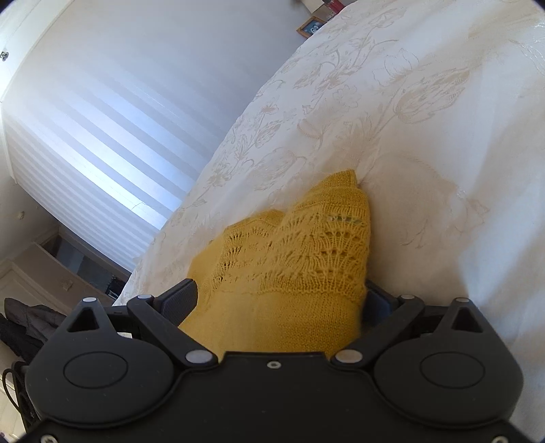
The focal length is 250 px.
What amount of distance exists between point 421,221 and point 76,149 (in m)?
1.533

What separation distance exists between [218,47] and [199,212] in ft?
3.748

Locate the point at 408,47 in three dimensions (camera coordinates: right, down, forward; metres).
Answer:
(0.130, -0.173, 0.180)

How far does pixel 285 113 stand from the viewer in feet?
1.189

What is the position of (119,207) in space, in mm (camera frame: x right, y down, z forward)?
(-875, -94, 1236)

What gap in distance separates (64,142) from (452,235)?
1.601m

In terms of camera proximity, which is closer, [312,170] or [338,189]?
[338,189]

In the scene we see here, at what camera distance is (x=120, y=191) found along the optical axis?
1.179 metres

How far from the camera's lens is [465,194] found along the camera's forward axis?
0.093 meters

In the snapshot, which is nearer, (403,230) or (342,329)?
(342,329)

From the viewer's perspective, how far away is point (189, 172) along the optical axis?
125.7 cm

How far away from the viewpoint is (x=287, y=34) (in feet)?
3.855

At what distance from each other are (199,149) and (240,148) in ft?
2.903

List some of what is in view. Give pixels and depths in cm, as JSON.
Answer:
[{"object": "bedspread", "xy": [443, 136], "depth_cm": 11.4}, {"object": "striped wall", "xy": [85, 136], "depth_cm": 102.9}]

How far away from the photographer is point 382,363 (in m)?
0.053

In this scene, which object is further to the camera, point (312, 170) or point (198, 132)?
point (198, 132)

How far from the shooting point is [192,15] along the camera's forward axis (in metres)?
0.992

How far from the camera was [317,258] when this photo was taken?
11.5 cm
